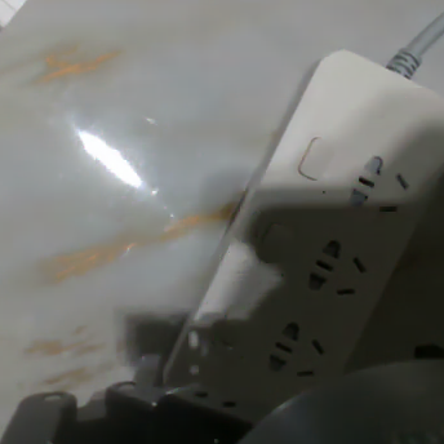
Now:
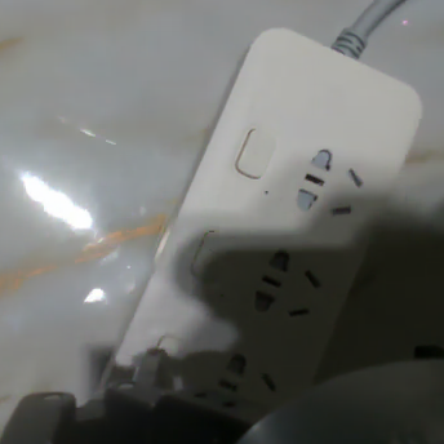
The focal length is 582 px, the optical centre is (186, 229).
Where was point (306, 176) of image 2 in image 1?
[359, 179]
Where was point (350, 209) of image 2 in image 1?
[396, 208]
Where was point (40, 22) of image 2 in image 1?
[136, 37]
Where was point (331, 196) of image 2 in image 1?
[379, 197]
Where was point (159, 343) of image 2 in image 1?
[228, 312]
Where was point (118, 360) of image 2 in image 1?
[195, 321]
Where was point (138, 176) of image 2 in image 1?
[213, 170]
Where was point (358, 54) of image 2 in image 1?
[412, 71]
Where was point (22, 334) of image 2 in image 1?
[114, 298]
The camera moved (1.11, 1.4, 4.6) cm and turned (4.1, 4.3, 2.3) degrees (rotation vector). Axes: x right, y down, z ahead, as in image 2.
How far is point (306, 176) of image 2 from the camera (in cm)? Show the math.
Same point in image 1: (359, 179)
Lens distortion: small
Without the rotation = (359, 179) rotated by (-4.1, -4.3, -2.3) degrees = (311, 215)
Disparity in y = 215 − 176 = 39 px
Pixels from centre = 215 − 229 = -14 px
Depth = (focal length × move down − pixels from centre × move ahead) ÷ disparity = (582 × 1.4 − (-14) × 4.6) ÷ 39 = (814.8 − (-64.4)) ÷ 39 = 879.2 ÷ 39 = 22.5 cm
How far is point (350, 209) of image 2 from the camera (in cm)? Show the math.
Same point in image 1: (396, 208)
Lens distortion: small
Without the rotation = (396, 208) rotated by (-4.1, -4.3, -2.3) degrees = (348, 242)
Disparity in y = 242 − 209 = 33 px
Pixels from centre = 242 − 229 = 13 px
Depth = (focal length × move down − pixels from centre × move ahead) ÷ disparity = (582 × 1.4 − 13 × 4.6) ÷ 33 = (814.8 − 59.8) ÷ 33 = 755 ÷ 33 = 22.9 cm
